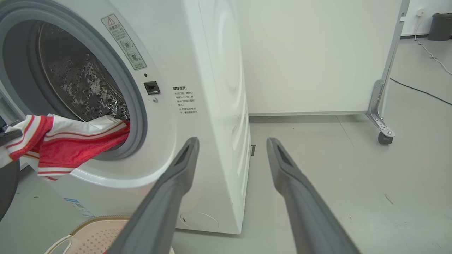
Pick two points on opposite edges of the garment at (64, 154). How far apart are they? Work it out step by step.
Physical span ≈ 10.5 cm
Edges: (64, 175), (65, 117)
Span in the image = sqrt((65 - 64)^2 + (175 - 117)^2) = 58 px
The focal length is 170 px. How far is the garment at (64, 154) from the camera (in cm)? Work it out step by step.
Distance from the camera = focal length * physical span / span in the image = 170 * 10.5 / 58 = 30.8 cm
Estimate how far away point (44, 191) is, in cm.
85.6
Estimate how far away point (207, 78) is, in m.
0.271
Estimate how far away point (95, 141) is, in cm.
35.5
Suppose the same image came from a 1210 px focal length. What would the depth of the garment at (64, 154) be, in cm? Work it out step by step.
Distance from the camera = focal length * physical span / span in the image = 1210 * 10.5 / 58 = 219.1 cm
